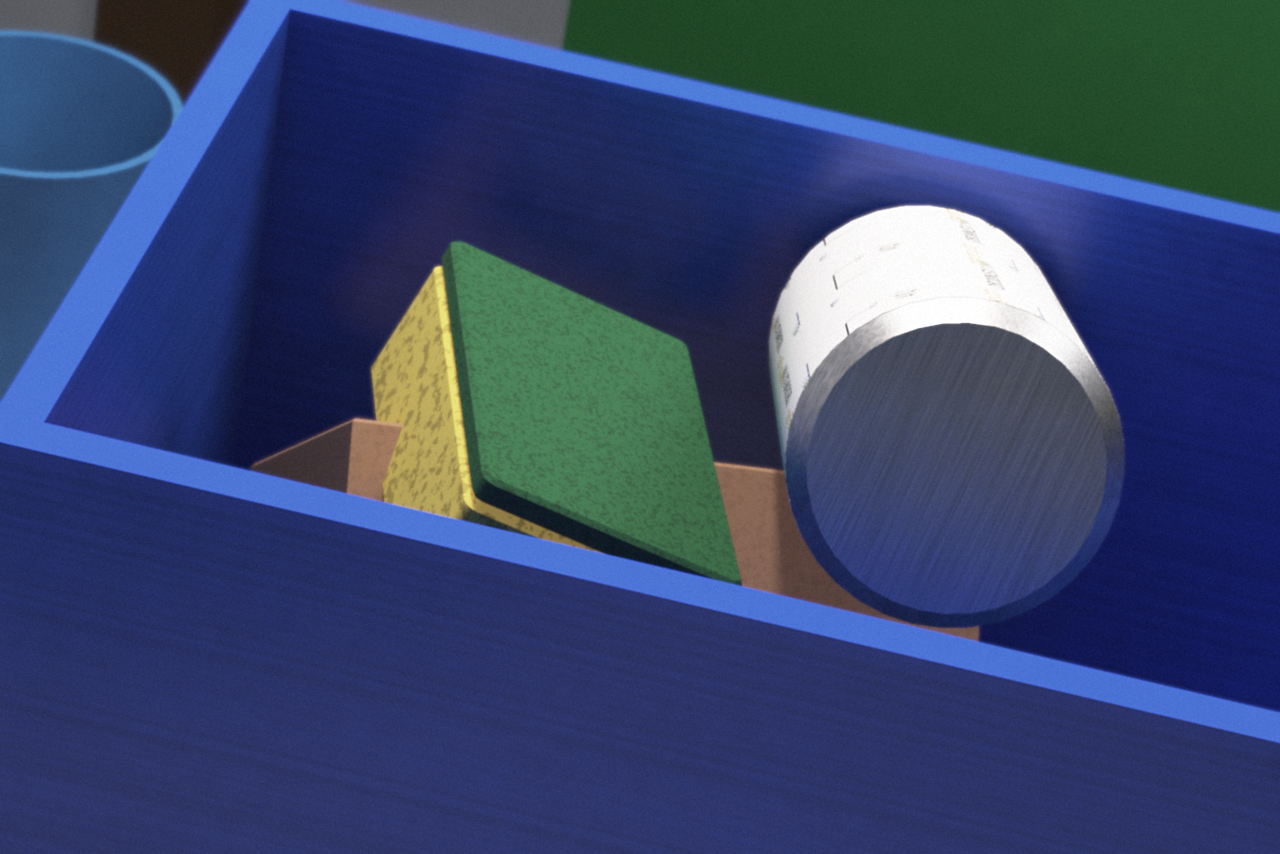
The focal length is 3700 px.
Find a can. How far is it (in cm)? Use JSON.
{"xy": [940, 420], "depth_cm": 71.3}
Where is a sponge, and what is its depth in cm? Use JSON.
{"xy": [550, 420], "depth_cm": 75.5}
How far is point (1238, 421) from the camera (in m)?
0.85
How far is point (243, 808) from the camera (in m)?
0.71
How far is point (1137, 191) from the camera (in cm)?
82.5
